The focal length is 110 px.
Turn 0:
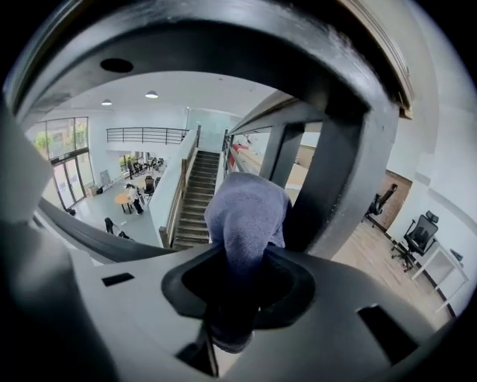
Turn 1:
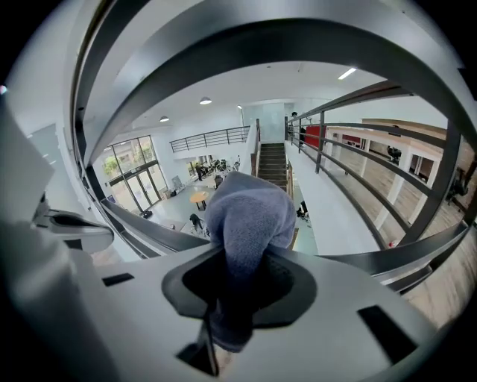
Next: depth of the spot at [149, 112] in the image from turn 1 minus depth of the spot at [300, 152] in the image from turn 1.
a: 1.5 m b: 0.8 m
a
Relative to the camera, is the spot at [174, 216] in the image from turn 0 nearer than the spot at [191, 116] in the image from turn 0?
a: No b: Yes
b
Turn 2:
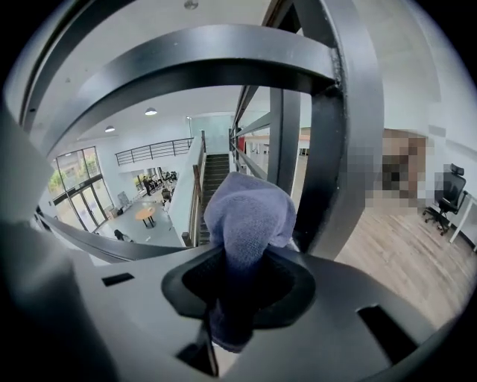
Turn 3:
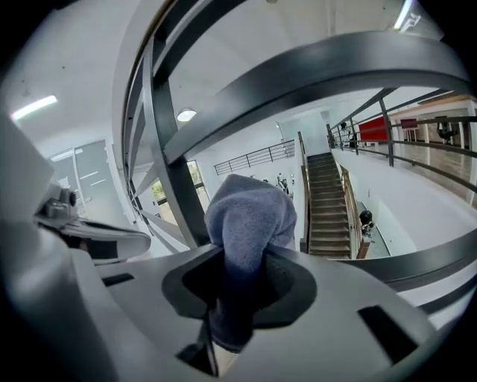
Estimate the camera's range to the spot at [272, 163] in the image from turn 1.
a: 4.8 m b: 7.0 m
a
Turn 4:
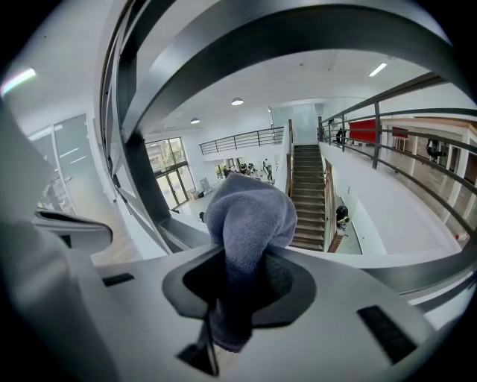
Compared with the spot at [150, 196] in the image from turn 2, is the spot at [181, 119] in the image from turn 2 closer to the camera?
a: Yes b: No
a
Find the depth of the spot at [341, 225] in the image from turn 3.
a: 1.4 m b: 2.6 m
b
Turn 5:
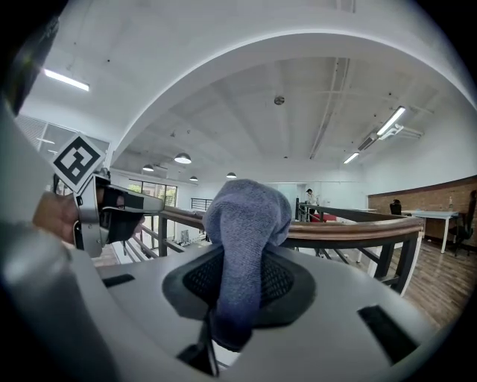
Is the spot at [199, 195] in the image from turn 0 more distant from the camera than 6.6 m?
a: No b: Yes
a
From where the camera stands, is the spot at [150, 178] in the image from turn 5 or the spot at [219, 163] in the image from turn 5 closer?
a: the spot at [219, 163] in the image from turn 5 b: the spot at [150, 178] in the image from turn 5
b
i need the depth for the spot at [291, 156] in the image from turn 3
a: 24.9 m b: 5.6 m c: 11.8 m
b
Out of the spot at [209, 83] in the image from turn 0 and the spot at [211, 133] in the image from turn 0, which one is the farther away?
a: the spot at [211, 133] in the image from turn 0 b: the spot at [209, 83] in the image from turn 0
a
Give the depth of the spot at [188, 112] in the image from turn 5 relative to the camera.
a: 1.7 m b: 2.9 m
b
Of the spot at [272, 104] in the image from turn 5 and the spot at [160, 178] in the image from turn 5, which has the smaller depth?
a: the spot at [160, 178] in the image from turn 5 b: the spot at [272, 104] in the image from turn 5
b
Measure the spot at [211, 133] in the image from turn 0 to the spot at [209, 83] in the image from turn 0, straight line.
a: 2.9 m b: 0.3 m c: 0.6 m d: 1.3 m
a
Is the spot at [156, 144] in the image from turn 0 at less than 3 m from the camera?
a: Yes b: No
b
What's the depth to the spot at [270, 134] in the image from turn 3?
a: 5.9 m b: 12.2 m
a
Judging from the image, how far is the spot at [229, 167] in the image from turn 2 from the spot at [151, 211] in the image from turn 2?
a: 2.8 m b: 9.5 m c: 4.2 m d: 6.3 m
c
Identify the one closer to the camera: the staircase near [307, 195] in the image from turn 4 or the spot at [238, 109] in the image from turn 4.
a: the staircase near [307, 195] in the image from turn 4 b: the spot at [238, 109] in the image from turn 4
a
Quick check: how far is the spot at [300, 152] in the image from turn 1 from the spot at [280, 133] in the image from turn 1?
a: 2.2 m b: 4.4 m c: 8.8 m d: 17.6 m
b
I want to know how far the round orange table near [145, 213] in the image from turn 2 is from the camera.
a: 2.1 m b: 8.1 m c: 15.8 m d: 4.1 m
d
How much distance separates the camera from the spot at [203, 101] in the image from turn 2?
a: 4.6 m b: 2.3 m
a
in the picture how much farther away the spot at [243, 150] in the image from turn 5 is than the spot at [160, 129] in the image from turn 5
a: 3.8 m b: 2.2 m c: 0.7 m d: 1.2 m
b
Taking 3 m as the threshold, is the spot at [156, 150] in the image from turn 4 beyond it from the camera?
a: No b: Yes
b
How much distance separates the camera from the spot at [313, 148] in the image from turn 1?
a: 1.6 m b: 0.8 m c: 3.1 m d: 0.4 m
a
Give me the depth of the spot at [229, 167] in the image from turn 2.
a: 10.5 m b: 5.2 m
b
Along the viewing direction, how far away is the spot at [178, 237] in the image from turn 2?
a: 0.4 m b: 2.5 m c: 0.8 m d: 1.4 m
b
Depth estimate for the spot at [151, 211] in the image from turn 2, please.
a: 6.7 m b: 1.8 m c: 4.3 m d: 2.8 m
c
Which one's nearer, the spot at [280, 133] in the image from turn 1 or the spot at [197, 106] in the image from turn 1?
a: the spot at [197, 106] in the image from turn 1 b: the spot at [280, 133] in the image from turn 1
a
